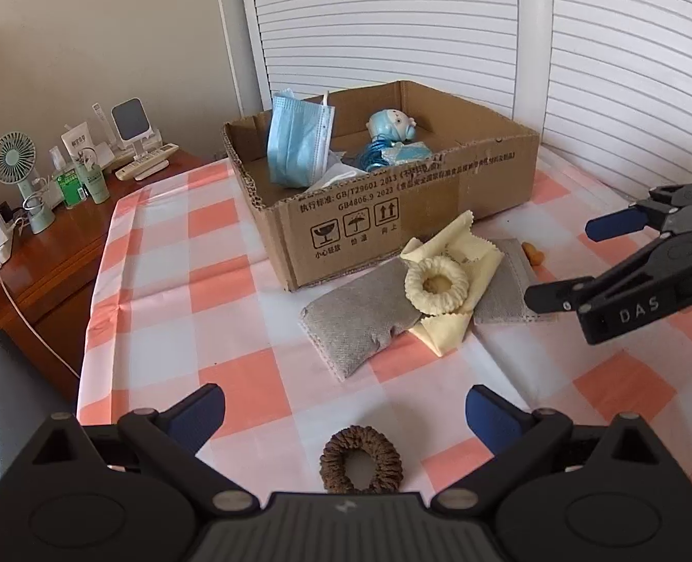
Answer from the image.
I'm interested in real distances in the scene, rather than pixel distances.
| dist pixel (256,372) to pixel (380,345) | 8 centimetres |
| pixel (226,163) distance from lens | 48 centimetres |
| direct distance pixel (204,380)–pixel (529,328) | 22 centimetres |
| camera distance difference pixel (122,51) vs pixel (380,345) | 45 centimetres |
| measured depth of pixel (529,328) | 24 centimetres |
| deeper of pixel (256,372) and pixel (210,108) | pixel (210,108) |
